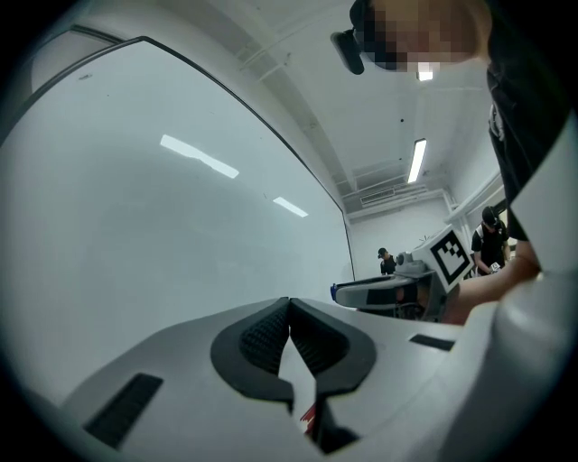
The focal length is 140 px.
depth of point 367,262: 349.2 cm.
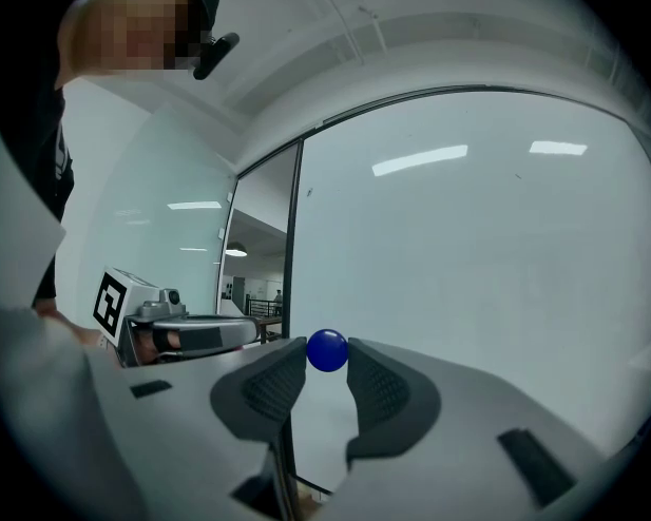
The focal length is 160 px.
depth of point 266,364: 6.5 cm.
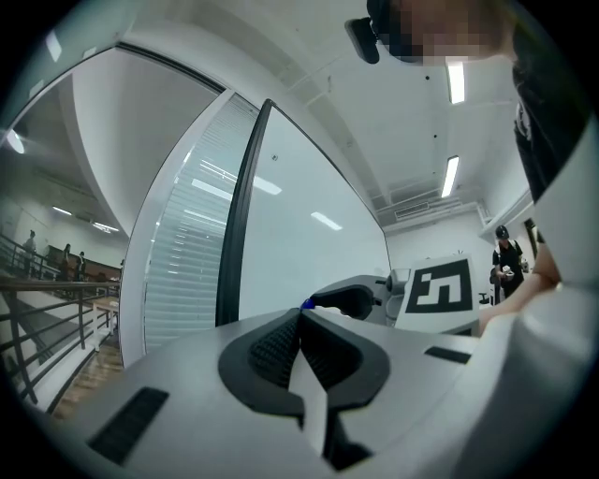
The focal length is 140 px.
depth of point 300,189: 28.4 cm.
